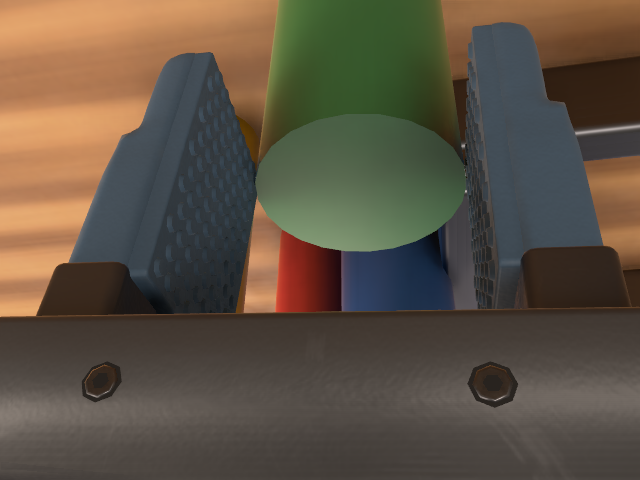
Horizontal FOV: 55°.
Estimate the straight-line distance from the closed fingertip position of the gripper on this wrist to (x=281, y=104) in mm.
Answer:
16

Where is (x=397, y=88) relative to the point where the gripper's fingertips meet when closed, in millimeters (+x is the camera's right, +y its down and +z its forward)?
(10, -5, -2)

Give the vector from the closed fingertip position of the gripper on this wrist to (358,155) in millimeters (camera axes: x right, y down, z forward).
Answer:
(2, 9, 2)

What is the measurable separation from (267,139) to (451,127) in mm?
40

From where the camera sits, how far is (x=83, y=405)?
68 millimetres

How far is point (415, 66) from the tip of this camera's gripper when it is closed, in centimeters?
1.9

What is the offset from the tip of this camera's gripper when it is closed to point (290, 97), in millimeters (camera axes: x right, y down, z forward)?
(-13, -4, 4)

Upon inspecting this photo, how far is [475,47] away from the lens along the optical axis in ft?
0.34

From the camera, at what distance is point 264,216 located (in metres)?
0.32

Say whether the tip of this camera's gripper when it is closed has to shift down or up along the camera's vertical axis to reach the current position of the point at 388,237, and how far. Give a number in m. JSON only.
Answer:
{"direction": "down", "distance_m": 0.026}

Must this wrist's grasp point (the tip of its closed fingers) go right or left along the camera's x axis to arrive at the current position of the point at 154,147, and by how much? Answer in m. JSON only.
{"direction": "left", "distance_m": 0.034}

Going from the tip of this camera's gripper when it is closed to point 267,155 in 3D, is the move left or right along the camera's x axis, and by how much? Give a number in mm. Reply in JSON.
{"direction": "left", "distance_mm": 18}

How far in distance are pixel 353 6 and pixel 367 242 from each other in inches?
2.24

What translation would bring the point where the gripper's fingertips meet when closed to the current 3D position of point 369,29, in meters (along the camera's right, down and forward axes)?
(0.005, -0.021, 0.008)

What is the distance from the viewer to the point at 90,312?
0.08 meters

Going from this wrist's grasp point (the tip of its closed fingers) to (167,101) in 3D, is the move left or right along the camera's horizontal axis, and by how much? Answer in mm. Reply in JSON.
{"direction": "left", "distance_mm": 34}

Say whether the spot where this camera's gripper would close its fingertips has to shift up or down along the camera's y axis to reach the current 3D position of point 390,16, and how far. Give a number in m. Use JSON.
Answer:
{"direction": "up", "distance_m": 0.025}

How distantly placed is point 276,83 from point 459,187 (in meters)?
0.05

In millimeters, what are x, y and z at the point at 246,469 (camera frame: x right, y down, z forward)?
(-7, 23, 61)

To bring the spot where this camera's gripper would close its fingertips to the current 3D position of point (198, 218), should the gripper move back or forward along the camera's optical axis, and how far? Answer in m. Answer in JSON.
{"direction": "back", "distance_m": 0.022}
